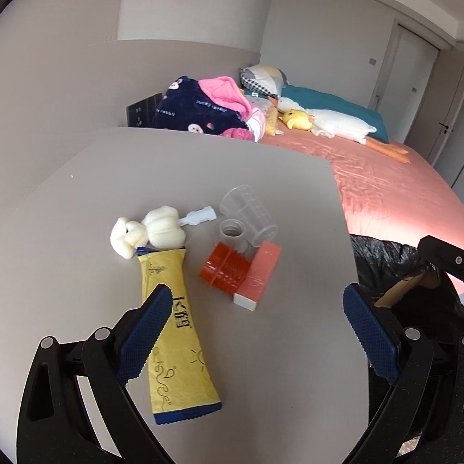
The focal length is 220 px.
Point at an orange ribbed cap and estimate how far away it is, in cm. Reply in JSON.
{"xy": [225, 269], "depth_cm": 16.8}
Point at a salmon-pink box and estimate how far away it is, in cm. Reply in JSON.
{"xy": [258, 276], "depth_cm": 18.8}
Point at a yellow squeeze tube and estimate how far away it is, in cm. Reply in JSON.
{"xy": [175, 323], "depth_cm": 14.0}
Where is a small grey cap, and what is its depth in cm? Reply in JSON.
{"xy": [232, 230], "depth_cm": 22.3}
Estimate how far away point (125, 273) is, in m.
0.182
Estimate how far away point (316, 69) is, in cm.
223.4
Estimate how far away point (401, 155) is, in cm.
141.6
